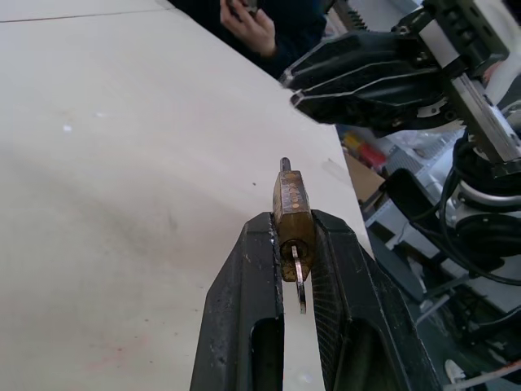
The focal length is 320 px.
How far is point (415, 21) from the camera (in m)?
0.134
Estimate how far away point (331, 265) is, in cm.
7.1
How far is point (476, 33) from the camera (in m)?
0.125
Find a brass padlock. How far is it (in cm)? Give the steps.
Location: (291, 214)
Edges: (274, 223), (311, 217)
Span in pixels = sqrt((311 - 274)**2 + (223 - 217)**2) = 37 px
Physical span ~ 1.0 cm
Distance from the camera = focal length * physical span / span in pixels = 320 * 1.0 / 37 = 8.6 cm
